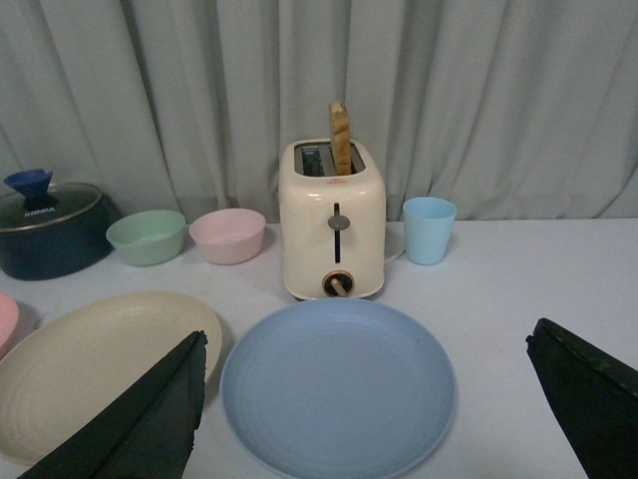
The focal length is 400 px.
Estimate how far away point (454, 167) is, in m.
0.632
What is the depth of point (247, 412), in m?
0.365
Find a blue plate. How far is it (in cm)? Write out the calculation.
Position in the image: (338, 390)
Edges: (220, 388), (456, 388)
Apparent size = 456 - 220 = 236 px
Actual size: about 22.1 cm
Depth = focal length * actual size / apparent size = 400 * 22.1 / 236 = 37.5 cm
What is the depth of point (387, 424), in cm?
35.8
